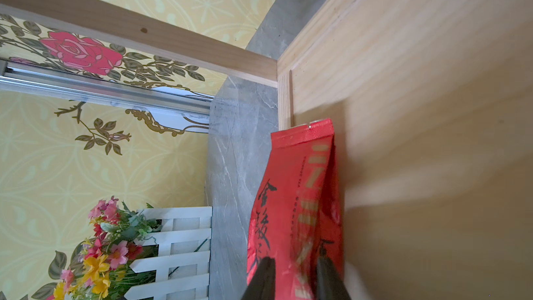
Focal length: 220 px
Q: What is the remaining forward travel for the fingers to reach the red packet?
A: approx. 0.8 in
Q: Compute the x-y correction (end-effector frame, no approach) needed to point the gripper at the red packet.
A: 0.1 in to the right and 0.4 in up
